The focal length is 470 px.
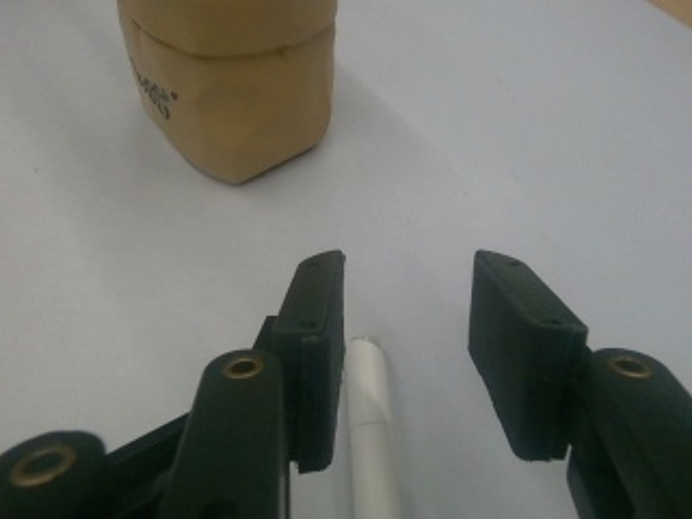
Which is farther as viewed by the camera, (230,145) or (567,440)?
(230,145)

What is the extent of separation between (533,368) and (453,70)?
0.214 m

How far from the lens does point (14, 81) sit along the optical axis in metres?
0.214

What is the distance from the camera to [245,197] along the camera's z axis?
0.621ft

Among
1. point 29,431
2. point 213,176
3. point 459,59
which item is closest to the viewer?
point 29,431

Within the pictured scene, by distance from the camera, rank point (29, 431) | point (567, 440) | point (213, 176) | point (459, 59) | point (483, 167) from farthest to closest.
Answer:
point (459, 59), point (483, 167), point (213, 176), point (29, 431), point (567, 440)

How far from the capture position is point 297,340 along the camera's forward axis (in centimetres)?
7.1

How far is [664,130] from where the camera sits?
0.780 feet

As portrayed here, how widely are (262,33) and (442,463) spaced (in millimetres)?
139

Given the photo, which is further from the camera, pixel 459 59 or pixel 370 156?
pixel 459 59

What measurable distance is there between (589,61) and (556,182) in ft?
0.355

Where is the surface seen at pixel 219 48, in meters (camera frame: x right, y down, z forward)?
(-0.037, -0.062, 0.140)

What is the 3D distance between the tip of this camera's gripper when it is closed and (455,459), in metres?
0.064

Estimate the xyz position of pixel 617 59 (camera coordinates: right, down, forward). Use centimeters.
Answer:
(16.0, -11.8, 27.0)

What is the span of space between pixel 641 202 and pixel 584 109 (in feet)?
0.206

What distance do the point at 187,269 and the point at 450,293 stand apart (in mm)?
96

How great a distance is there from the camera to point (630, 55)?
10.81 inches

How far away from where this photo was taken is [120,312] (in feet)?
0.517

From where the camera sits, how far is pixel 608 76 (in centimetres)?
26.0

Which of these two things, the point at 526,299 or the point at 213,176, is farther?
the point at 213,176

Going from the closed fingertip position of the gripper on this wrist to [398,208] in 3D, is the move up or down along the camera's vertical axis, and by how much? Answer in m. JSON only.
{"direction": "up", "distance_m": 0.027}

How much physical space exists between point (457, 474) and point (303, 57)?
0.460 ft

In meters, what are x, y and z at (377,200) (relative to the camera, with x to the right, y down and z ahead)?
(0.013, -0.025, 0.195)

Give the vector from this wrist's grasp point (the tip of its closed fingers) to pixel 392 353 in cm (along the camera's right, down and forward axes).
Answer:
(0.3, 2.5, 4.6)

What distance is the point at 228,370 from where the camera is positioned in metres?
0.067

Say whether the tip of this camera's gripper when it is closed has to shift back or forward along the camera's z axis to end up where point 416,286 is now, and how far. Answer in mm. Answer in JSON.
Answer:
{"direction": "forward", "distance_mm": 62}

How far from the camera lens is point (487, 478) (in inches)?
5.44
